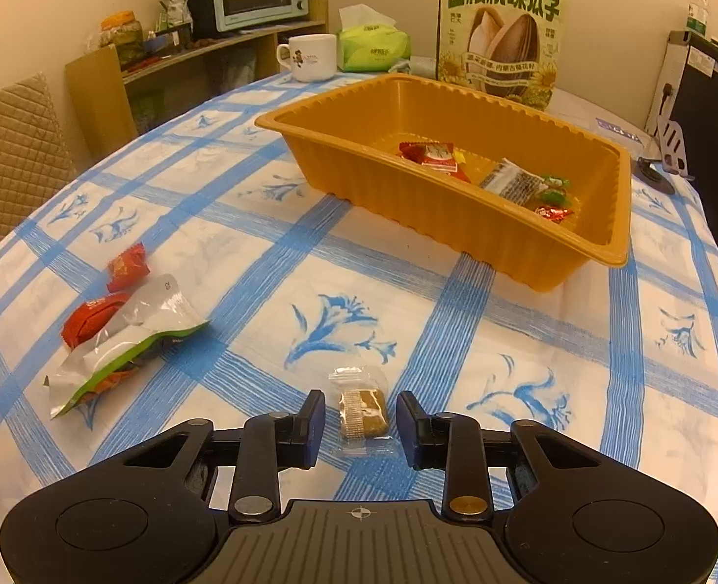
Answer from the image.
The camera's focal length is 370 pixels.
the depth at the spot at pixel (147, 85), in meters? 1.024 meters
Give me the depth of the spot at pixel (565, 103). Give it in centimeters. 57.7 centimeters
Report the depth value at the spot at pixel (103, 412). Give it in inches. 6.4 inches
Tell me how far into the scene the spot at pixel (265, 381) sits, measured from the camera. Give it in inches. 7.2 inches
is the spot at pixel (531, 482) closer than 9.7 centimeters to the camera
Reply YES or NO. YES
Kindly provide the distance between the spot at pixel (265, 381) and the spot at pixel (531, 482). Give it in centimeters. 14.7 centimeters
